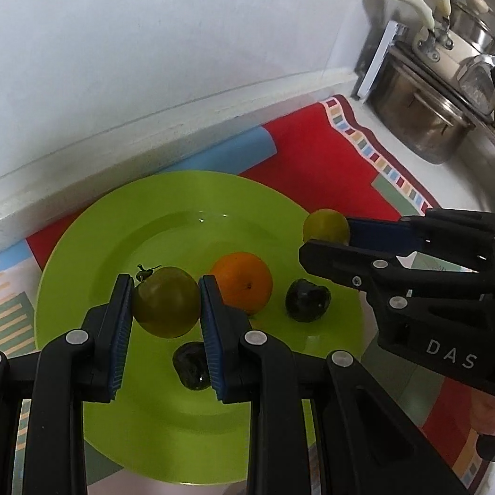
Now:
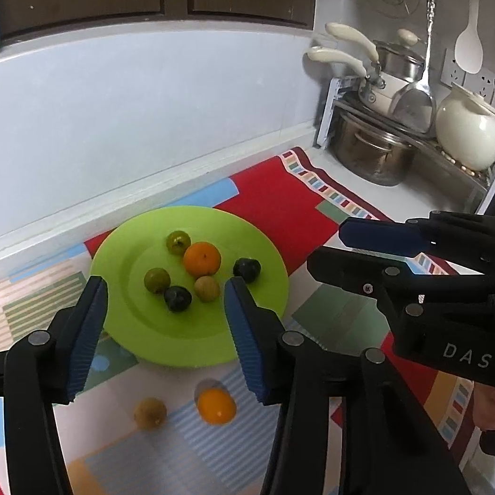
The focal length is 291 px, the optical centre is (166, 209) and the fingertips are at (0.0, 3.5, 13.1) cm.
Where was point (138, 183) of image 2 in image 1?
[123, 131]
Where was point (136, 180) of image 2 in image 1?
[120, 125]
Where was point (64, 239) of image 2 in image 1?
out of view
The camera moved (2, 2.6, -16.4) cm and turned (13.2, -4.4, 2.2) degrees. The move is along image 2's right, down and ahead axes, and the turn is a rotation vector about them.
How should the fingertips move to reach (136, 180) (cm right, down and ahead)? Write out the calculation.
In image 1: (120, 125)
Lens distortion: too large to triangulate
Estimated depth ≈ 37.1 cm
Right of the camera = (x - centre x) * depth / focal length = (136 - 166) * 37.1 / 291 = -3.8 cm
Down from the camera = (y - centre y) * depth / focal length = (180 - 209) * 37.1 / 291 = -3.7 cm
Offset = (right, down, depth) - fingertips = (-3.8, -3.7, 37.1) - (0.0, 3.5, 13.1) = (-3.8, -7.2, 24.0) cm
Between the fingers? no
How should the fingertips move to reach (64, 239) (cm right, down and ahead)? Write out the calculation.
In image 1: out of view, so can't triangulate
Estimated depth ≈ 33.3 cm
Right of the camera ≈ -12.2 cm
Down from the camera ≈ 3.5 cm
Offset = (right, down, depth) - fingertips = (-12.2, 3.5, 33.3) - (0.0, 3.5, 13.1) = (-12.2, 0.0, 20.2) cm
Between the fingers? no
